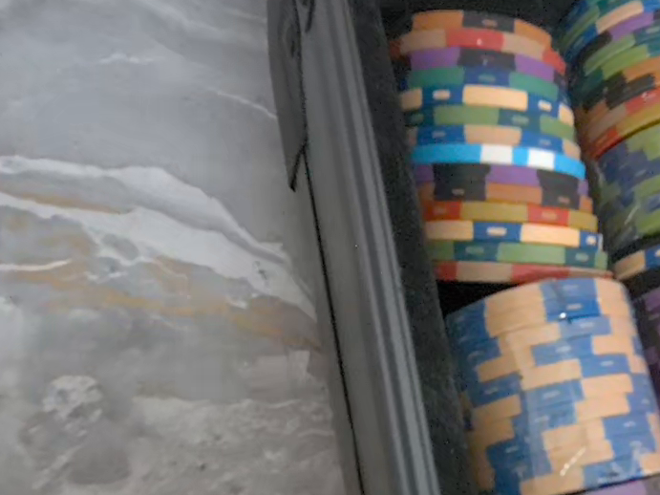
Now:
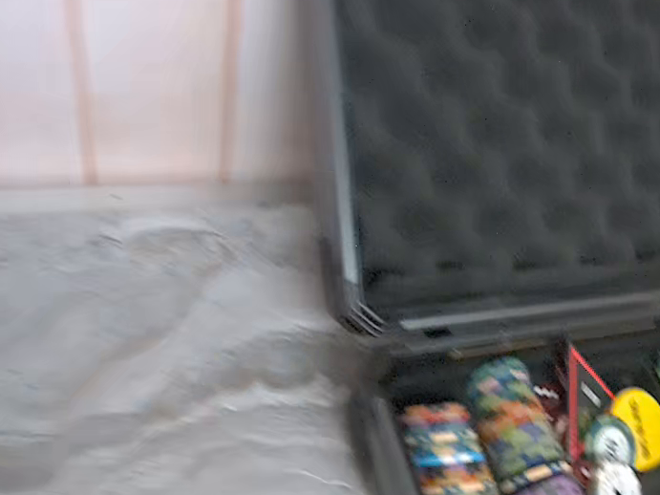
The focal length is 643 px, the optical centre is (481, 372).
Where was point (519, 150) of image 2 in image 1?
out of view
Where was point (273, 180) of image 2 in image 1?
out of view
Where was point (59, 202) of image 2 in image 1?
out of view
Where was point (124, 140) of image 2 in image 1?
out of view
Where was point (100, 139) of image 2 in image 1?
out of view
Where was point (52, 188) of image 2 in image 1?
out of view
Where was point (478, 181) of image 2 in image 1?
out of view
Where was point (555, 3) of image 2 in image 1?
out of view
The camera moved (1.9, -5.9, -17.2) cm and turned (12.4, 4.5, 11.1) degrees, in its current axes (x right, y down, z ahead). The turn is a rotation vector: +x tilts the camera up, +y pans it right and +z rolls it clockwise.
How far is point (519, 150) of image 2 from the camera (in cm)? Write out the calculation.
Match in image 1: out of view, so can't triangulate
Depth ~ 36.5 cm
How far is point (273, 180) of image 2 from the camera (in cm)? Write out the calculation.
Match in image 1: out of view, so can't triangulate
Depth ~ 43.5 cm
